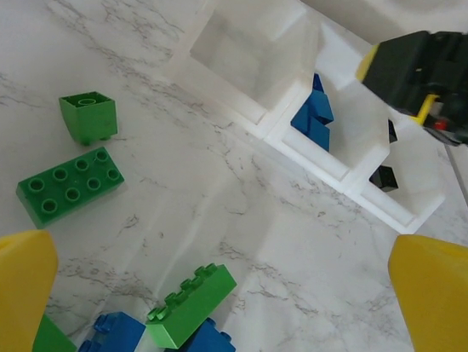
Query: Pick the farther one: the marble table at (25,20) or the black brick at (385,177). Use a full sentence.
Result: In terms of distance to the camera, between the marble table at (25,20) and the black brick at (385,177) the larger belongs to the black brick.
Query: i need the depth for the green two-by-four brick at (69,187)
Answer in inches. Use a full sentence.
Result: The depth of the green two-by-four brick at (69,187) is 8.9 inches.
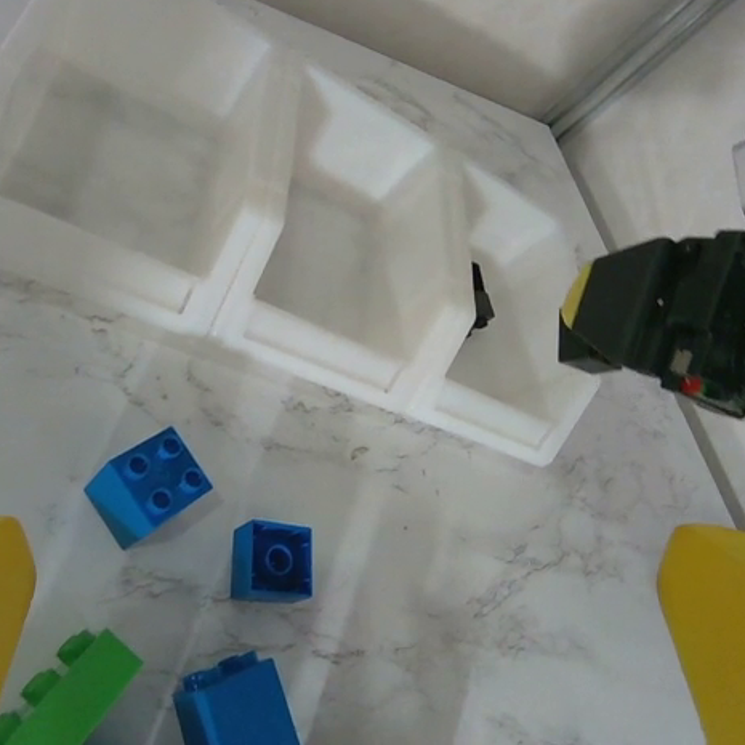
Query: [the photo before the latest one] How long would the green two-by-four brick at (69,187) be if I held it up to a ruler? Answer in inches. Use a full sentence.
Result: The longest measurement of the green two-by-four brick at (69,187) is around 2.6 inches.
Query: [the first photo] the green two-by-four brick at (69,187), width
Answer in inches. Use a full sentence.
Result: In reality, the green two-by-four brick at (69,187) is 1.2 inches wide.
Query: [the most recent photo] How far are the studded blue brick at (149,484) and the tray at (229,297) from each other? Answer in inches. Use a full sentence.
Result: A straight line from the studded blue brick at (149,484) to the tray at (229,297) would be 3.9 inches long.
